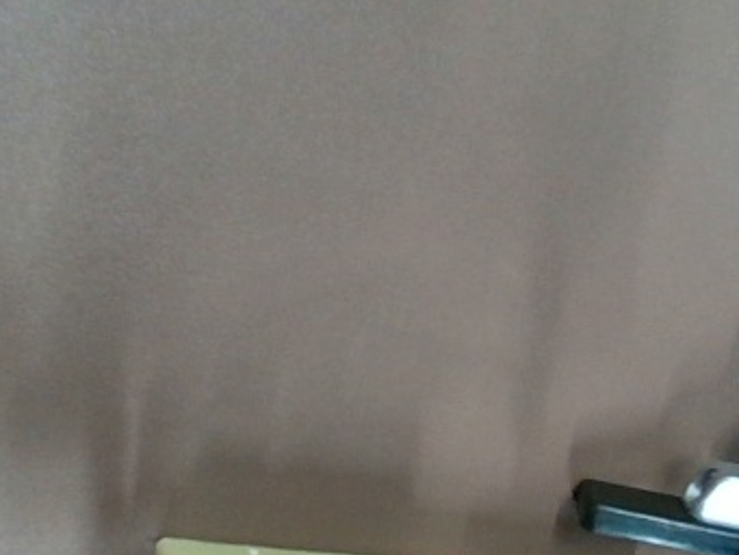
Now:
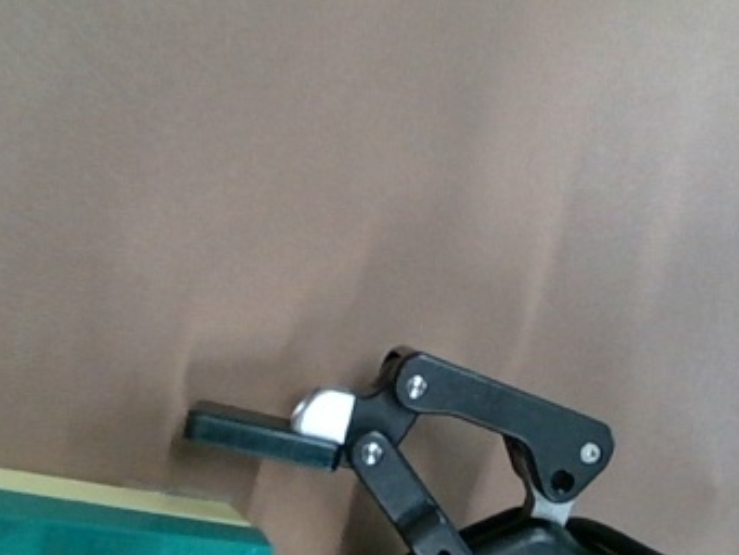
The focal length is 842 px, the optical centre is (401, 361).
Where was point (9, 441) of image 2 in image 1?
[417, 533]
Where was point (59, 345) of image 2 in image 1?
[458, 440]
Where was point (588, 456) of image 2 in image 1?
out of view
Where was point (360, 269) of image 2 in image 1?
[733, 329]
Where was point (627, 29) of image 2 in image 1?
out of view
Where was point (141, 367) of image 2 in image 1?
[530, 452]
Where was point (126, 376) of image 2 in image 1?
[516, 462]
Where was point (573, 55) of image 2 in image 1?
out of view
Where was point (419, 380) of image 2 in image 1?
out of view
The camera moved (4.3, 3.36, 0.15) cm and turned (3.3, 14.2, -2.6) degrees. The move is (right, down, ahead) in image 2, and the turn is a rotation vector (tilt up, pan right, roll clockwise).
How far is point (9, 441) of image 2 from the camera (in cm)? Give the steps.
Same point in image 1: (417, 533)
Lens distortion: small
Corrected for the turn = (417, 533) rotated by (-3.3, -14.2, 2.6) degrees = (194, 586)
Parallax in x = 194 - 9 = 185 px
Pixels from centre = 194 - 401 = -207 px
Depth = (focal length * move right - pixels from centre * move ahead) / parallax = (842 * 4.3 - (-207) * 0.15) / 185 = (3620.6 - (-31.05)) / 185 = 3651.65 / 185 = 19.7 cm
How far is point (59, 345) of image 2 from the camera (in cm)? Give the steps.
Same point in image 1: (458, 440)
Lens distortion: small
Corrected for the turn = (458, 440) rotated by (-3.3, -14.2, 2.6) degrees = (242, 489)
Parallax in x = 242 - 59 = 183 px
Pixels from centre = 242 - 401 = -159 px
Depth = (focal length * move right - pixels from centre * move ahead) / parallax = (842 * 4.3 - (-159) * 0.15) / 183 = (3620.6 - (-23.85)) / 183 = 3644.45 / 183 = 19.9 cm
